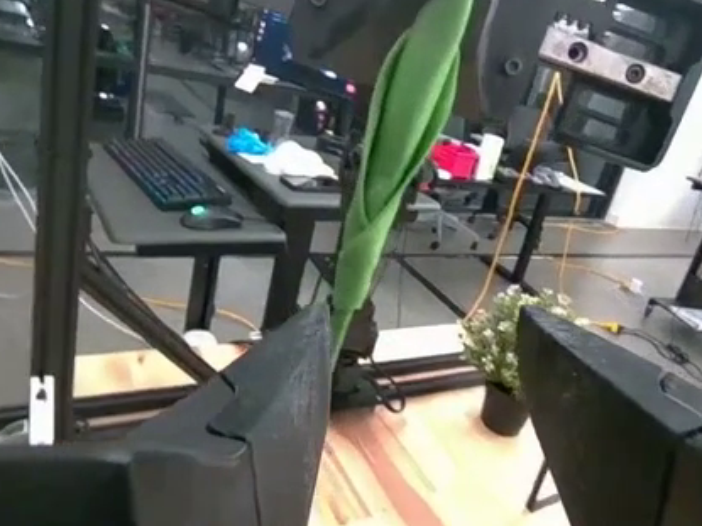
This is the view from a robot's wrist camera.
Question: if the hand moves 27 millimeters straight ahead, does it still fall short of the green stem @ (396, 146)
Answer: no

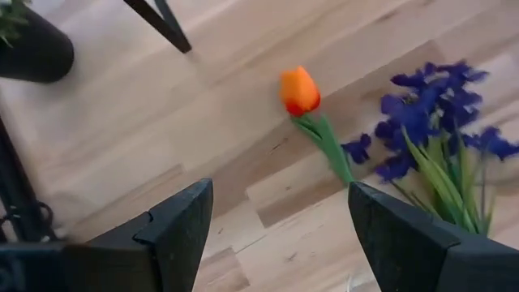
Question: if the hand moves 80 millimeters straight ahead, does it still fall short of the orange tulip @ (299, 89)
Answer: yes

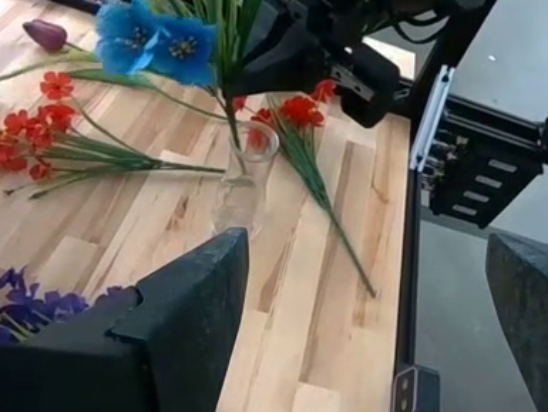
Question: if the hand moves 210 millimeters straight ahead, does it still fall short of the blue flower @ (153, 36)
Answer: no

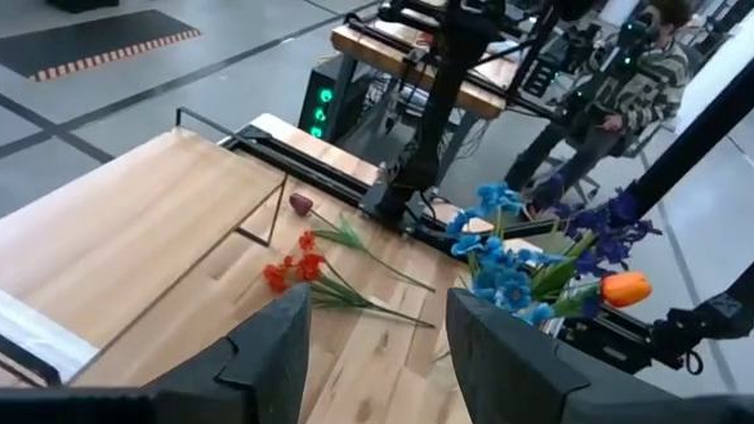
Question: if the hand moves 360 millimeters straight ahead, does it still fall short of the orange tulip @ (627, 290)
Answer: no

